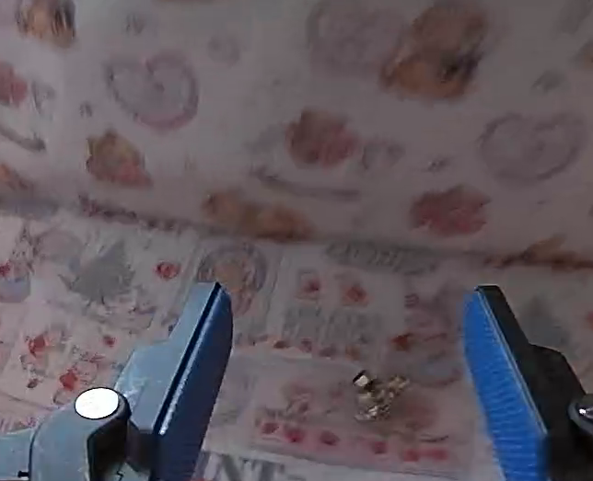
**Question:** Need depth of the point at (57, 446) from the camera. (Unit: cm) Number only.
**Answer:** 7.1

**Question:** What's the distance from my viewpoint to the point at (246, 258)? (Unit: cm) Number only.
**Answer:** 22.7

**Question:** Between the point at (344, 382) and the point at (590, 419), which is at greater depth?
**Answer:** point at (344, 382)

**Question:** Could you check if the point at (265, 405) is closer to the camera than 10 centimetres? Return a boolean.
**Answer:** False

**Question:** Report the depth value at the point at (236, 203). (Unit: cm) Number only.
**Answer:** 22.1

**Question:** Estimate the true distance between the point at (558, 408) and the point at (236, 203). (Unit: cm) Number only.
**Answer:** 16.2

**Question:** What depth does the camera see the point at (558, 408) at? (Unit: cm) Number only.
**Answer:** 7.7

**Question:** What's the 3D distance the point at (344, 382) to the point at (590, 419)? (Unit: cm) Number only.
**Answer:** 12.3

